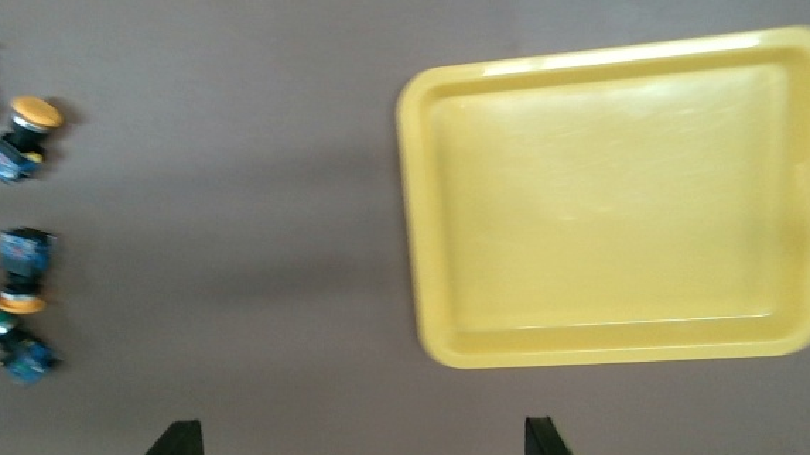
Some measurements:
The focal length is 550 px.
Question: Which way should you move, and how far in each direction, so you point directly at the yellow tray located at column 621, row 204? (in centimetres) Round it.
Answer: Right: 20 cm, up: 4 cm.

